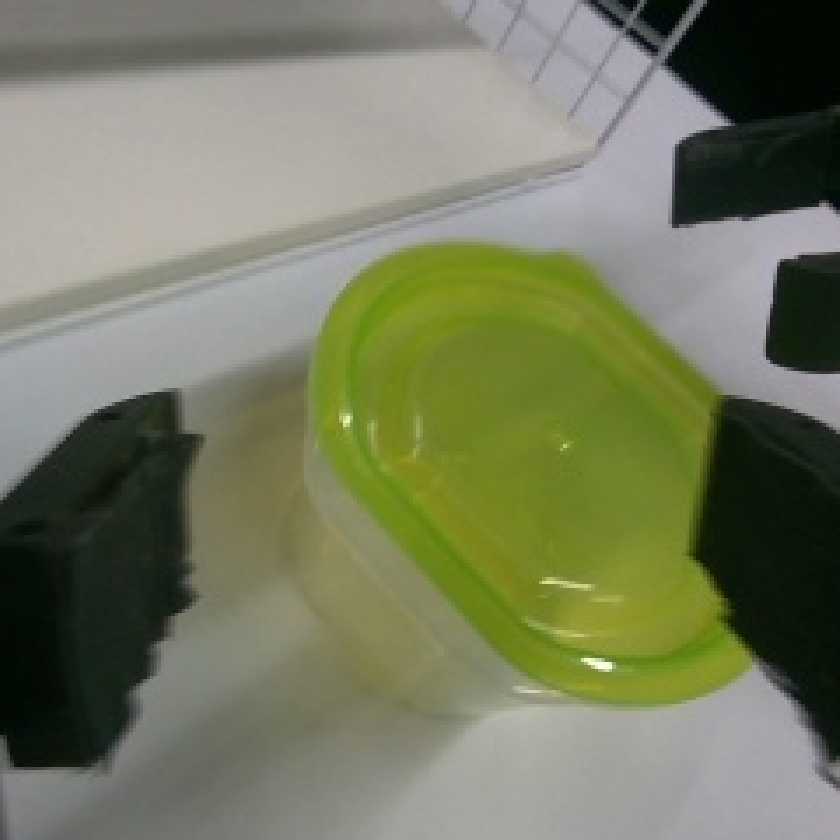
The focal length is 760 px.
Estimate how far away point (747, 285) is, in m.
0.37
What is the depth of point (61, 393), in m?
0.18
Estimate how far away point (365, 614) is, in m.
0.18
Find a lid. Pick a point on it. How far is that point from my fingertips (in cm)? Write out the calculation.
Where the fingertips would meet: pixel (439, 471), depth ≈ 11.4 cm
Lid: pixel (516, 414), depth ≈ 15.7 cm
Ahead = object depth - fingertip depth = 15.7 - 11.4 = 4.3 cm
Right of the fingertips ≈ 1.9 cm
Down from the fingertips ≈ -0.9 cm
Straight-line distance = sqrt(ahead^2 + right^2 + down^2) = sqrt(4.3^2 + 1.9^2 + (-0.9)^2) = 4.8 cm
